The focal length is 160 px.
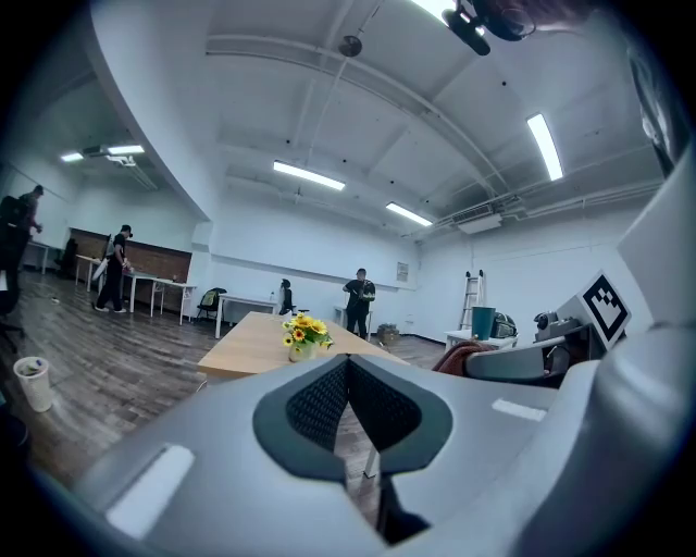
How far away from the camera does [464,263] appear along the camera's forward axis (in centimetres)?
365.0

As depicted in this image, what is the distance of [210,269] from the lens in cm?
288.8

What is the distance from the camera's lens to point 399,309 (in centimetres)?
470.5

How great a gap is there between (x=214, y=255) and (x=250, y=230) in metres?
0.957

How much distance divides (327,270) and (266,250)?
146.3 centimetres

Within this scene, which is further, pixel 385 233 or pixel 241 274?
pixel 385 233

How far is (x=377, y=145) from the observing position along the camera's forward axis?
229.3 cm

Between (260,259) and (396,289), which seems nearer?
(260,259)

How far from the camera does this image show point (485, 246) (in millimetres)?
3197

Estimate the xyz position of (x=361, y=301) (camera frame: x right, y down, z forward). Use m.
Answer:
(0.261, 0.536, 3.134)

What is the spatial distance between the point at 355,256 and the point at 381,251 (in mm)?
835

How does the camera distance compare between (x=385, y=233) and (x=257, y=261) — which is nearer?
(x=257, y=261)

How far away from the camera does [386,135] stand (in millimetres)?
2089

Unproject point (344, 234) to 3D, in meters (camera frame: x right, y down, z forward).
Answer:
(-0.100, -1.015, 4.096)

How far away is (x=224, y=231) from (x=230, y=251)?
477 millimetres

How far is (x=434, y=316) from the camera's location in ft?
13.613

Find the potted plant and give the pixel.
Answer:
(305, 335)

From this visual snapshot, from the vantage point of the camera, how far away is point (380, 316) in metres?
4.429
